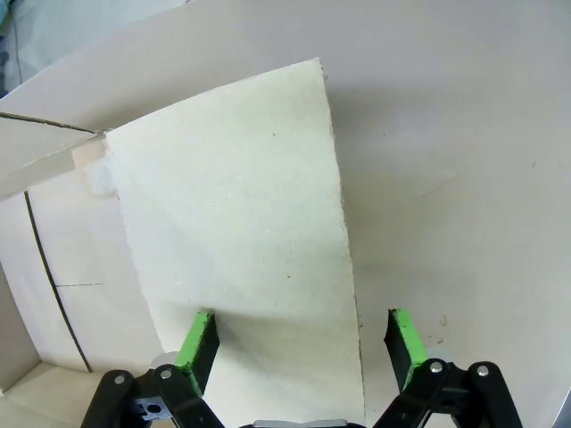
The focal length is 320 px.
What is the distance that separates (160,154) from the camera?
0.432 feet

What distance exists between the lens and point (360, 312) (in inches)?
10.58

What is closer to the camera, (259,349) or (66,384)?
(259,349)

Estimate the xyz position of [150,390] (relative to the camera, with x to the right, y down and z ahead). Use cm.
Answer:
(-4.5, 5.6, 9.0)

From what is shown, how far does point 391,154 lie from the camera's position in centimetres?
23.5

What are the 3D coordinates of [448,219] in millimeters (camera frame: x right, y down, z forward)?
(132, -2, 240)

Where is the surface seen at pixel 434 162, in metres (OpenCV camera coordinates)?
(0.116, -0.047, 0.232)

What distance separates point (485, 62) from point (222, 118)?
226 millimetres

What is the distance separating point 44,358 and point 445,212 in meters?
0.552

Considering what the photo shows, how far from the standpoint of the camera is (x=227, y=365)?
14.7cm

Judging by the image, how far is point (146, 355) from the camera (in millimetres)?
313

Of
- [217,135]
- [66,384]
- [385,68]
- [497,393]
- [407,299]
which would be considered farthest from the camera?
[66,384]

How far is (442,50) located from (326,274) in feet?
0.686

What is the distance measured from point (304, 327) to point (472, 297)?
7.93 inches

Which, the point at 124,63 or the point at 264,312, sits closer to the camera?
the point at 264,312

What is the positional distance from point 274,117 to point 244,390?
0.433 ft

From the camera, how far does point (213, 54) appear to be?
0.234 m

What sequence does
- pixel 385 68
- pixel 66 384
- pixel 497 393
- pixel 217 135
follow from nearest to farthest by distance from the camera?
pixel 497 393 < pixel 217 135 < pixel 385 68 < pixel 66 384

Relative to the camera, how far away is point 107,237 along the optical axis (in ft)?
0.935

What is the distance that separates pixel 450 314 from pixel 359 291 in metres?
0.091

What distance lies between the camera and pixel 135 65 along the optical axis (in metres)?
0.245

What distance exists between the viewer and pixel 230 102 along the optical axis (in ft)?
0.383

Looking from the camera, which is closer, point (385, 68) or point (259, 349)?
point (259, 349)
